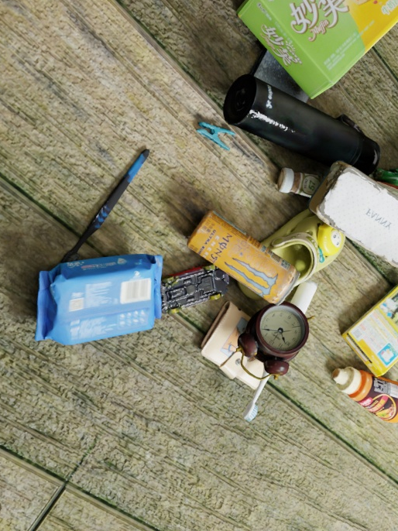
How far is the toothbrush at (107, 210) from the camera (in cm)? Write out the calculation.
Edges: (148, 150), (66, 262)
Actual size across the view ~ 16.9 cm
Size in pixels = sqrt((148 - 66)**2 + (262 - 150)**2) = 139 px
Focal length ~ 710 px
Distance = focal length * actual size / size in pixels = 710 * 16.9 / 139 = 86.3 cm
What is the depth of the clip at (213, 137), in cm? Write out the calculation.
Edges: (198, 122), (233, 135)
Actual size across the view ~ 4.9 cm
Size in pixels = sqrt((233 - 198)**2 + (135 - 122)**2) = 37 px
Distance = focal length * actual size / size in pixels = 710 * 4.9 / 37 = 94.0 cm
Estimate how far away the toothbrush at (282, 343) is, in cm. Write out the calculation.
Edges: (312, 282), (247, 421)
Actual size across the view ~ 21.7 cm
Size in pixels = sqrt((312 - 247)**2 + (421 - 282)**2) = 153 px
Distance = focal length * actual size / size in pixels = 710 * 21.7 / 153 = 100.7 cm
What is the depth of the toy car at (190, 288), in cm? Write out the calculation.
Edges: (161, 299), (229, 277)
Actual size across the view ~ 9.4 cm
Size in pixels = sqrt((229 - 161)**2 + (299 - 277)**2) = 71 px
Distance = focal length * actual size / size in pixels = 710 * 9.4 / 71 = 94.0 cm
